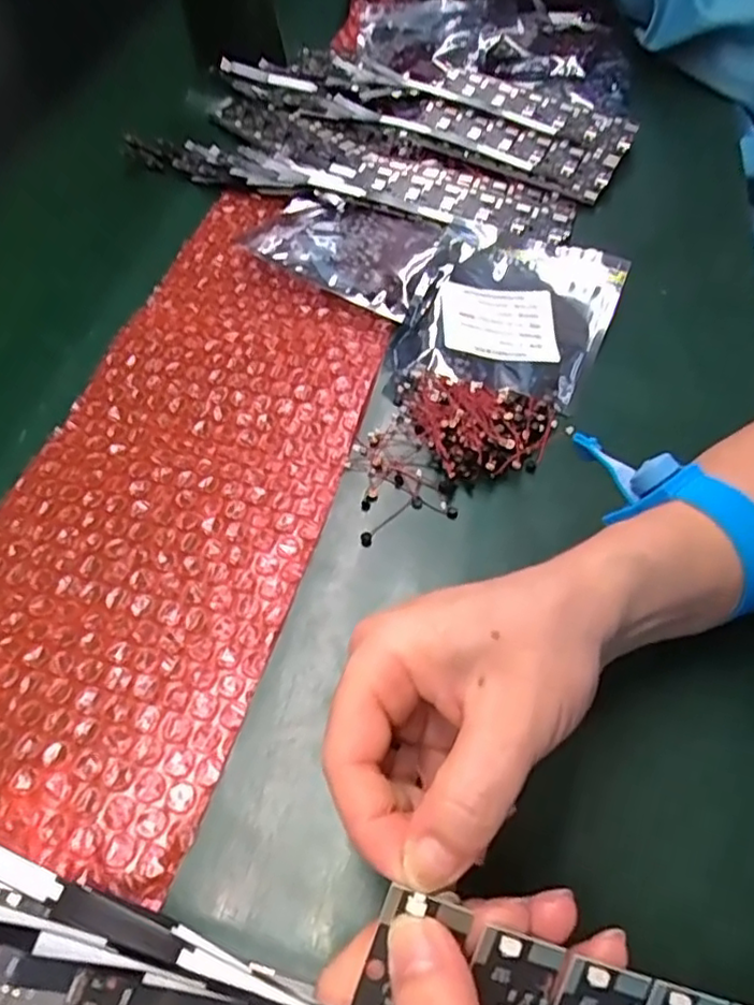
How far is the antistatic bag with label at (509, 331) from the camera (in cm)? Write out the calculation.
Edge pixels: (395, 337), (606, 335)
Real span ≈ 10.9 cm
Span in the image = √((606 − 395)² + (337 − 335)²) = 211 px
Focal length ≈ 670 px
Distance = focal length × real span ÷ span in the image = 670 × 10.9 ÷ 211 = 34.6 cm
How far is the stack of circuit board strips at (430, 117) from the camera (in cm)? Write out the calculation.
Edge pixels: (226, 58), (610, 183)
Real span ≈ 27.7 cm
Span in the image = √((610 − 226)² + (183 − 58)²) = 404 px
Distance = focal length × real span ÷ span in the image = 670 × 27.7 ÷ 404 = 45.9 cm
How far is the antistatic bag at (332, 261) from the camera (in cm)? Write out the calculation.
Edge pixels: (246, 236), (407, 309)
Real span ≈ 10.1 cm
Span in the image = √((407 − 246)² + (309 − 236)²) = 177 px
Distance = focal length × real span ÷ span in the image = 670 × 10.1 ÷ 177 = 38.2 cm
